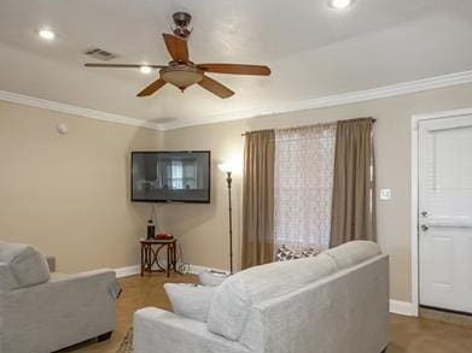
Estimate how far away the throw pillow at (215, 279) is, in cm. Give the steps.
Edges: (197, 276), (228, 276)
Real size ≈ 18.7 cm
Apparent size = 228 - 197 = 31 px
Focal length ≈ 370 px
Distance from the camera = focal length · real size / apparent size = 370 · 18.7 / 31 = 223.2 cm
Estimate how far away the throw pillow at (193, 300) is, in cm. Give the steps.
Edges: (164, 289), (215, 289)
Real size ≈ 28.3 cm
Apparent size = 215 - 164 = 51 px
Distance from the camera = focal length · real size / apparent size = 370 · 28.3 / 51 = 205.3 cm
